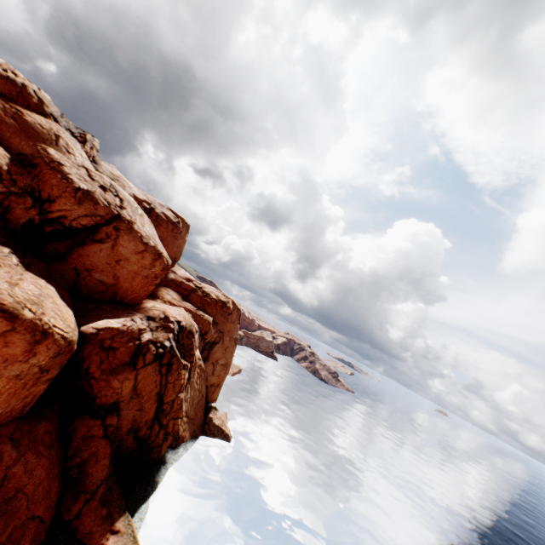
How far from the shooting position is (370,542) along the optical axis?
36875mm

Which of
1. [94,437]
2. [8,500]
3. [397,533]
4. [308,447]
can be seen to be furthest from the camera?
[308,447]

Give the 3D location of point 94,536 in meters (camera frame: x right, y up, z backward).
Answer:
(-13.21, -19.57, -20.17)

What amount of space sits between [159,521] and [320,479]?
30190mm

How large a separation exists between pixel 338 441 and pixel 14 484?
65244mm

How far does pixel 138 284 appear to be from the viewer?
32.7 metres

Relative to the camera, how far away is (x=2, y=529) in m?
16.5

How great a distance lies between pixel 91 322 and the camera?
24.9m

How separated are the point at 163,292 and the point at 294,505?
3588 cm

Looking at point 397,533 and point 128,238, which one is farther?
point 397,533

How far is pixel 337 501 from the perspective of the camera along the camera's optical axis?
42.1 meters

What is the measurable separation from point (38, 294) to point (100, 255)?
9.79 metres

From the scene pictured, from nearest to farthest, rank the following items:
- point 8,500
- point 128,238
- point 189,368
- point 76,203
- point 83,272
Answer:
point 8,500
point 76,203
point 83,272
point 128,238
point 189,368

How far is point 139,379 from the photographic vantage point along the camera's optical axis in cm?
2675

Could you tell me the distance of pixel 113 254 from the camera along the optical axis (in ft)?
100.0

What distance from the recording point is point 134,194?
37.4 meters

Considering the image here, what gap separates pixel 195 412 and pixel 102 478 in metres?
19.5

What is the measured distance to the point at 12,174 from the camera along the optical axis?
2394 cm

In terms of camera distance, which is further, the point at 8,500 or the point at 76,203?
the point at 76,203

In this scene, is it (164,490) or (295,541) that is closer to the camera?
(164,490)

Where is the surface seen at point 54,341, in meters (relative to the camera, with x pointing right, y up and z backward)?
(-15.78, -5.01, -19.69)

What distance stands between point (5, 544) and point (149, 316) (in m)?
18.5

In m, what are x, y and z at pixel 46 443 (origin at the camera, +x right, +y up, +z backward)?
(-16.67, -12.59, -20.09)
